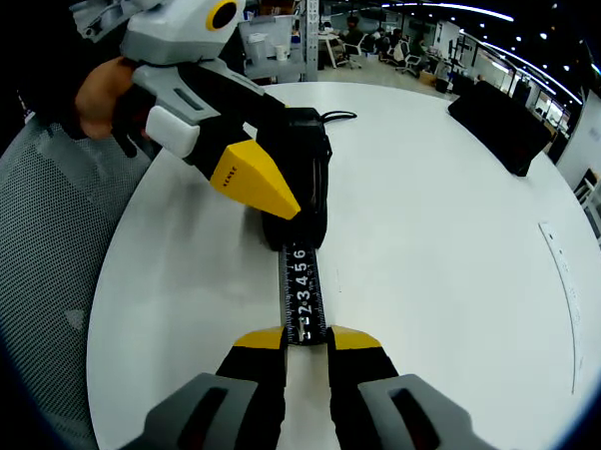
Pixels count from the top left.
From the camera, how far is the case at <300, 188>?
about 12.4 cm
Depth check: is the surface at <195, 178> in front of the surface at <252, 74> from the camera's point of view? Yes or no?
yes
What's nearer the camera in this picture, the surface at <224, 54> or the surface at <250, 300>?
the surface at <250, 300>
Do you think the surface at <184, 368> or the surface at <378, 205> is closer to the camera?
the surface at <184, 368>
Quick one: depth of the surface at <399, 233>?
about 16.3 cm
